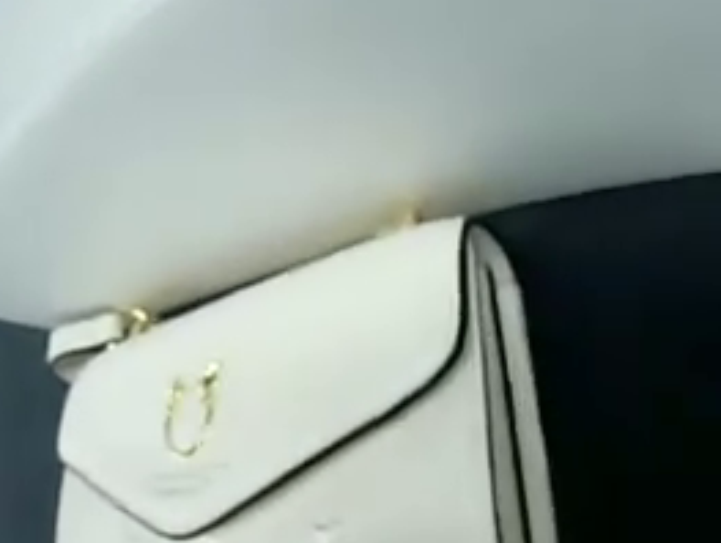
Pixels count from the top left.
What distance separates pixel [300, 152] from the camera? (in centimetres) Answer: 18.8
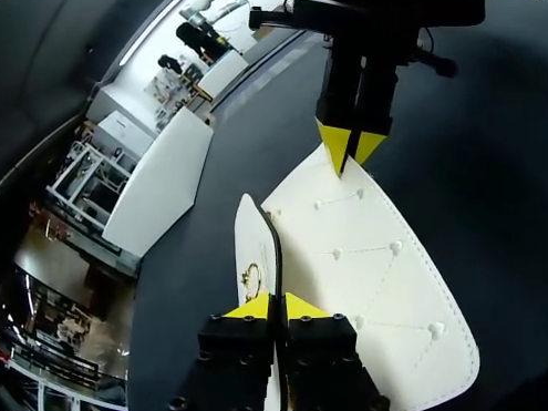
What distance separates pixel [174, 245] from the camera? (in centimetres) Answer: 47.9
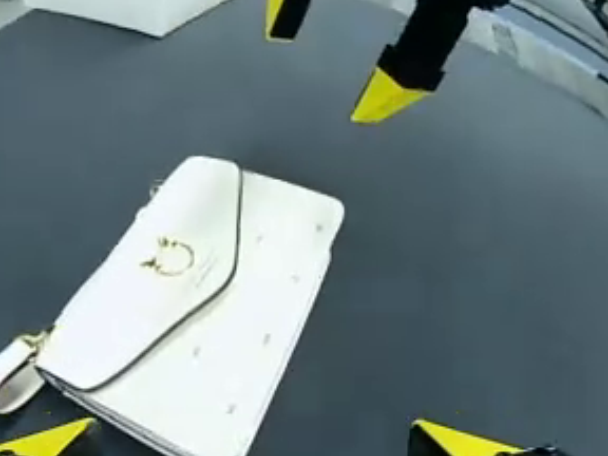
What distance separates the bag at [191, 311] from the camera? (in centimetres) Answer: 25.1
